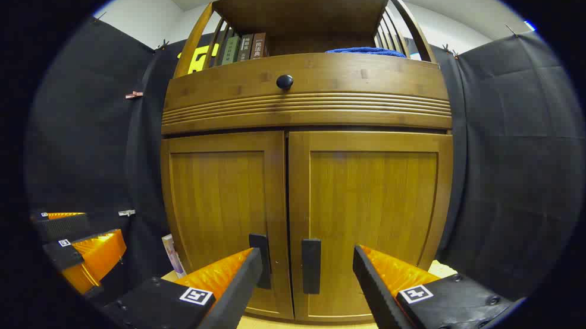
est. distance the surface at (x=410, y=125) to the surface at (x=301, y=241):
25.9 centimeters
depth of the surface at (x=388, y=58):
24.4 centimeters
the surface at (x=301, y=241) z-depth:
26.1 centimeters
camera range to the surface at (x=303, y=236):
27.9 centimeters
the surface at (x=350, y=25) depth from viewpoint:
54.3 centimeters
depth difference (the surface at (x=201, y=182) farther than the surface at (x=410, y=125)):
6.5 centimeters
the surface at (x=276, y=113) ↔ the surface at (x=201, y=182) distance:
18.5 centimeters
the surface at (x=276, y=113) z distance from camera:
27.7 centimeters
